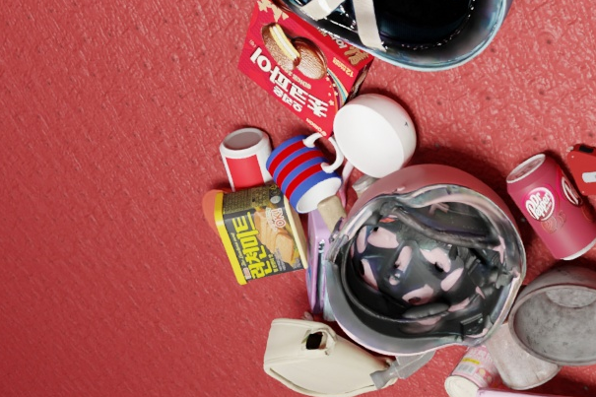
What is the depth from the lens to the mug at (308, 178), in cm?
120.0
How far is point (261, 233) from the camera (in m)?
1.236
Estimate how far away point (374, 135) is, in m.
1.084
